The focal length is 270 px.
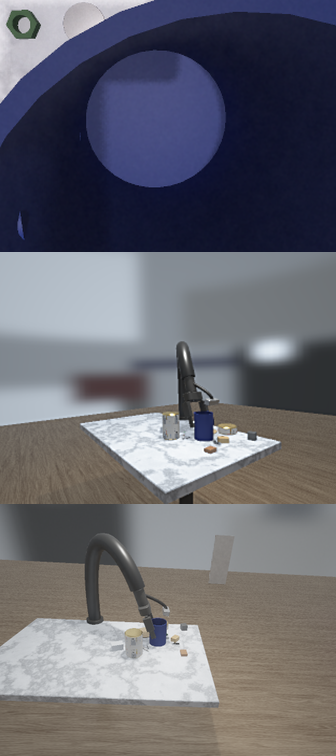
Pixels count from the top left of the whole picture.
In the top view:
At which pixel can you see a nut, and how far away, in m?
(15, 21), 0.122 m

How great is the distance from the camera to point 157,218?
0.12 metres

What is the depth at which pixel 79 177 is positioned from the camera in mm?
105

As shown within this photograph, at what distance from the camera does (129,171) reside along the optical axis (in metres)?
0.15

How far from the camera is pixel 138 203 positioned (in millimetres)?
131

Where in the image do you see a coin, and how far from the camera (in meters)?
(81,18), 0.128 meters

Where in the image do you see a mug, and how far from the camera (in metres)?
(188, 170), 0.153 metres

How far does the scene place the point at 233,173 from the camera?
0.13 metres

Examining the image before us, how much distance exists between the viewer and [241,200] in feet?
0.37

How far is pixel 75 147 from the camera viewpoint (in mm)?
110

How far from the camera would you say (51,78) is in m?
0.03

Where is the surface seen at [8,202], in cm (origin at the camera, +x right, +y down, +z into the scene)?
(-2.9, 1.4, 4.7)
